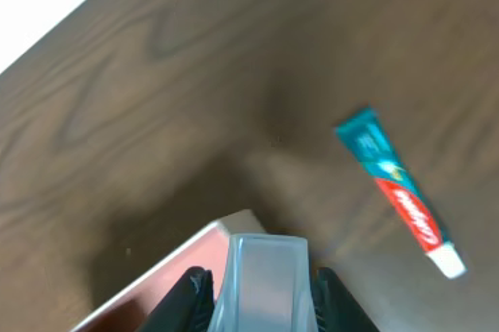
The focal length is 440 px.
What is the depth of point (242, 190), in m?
0.394
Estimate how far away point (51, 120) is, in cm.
44.0
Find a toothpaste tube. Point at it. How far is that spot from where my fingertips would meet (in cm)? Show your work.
Where the fingertips would meet: pixel (255, 304), depth ≈ 9.5 cm
Toothpaste tube: pixel (360, 134), depth ≈ 36.6 cm
Ahead = object depth - fingertip depth = 36.6 - 9.5 = 27.1 cm
Right of the fingertips ≈ 8.8 cm
Down from the fingertips ≈ -4.3 cm
Straight-line distance = √(ahead² + right² + down²) = √(27.1² + 8.8² + (-4.3)²) = 28.8 cm
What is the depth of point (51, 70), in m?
0.444
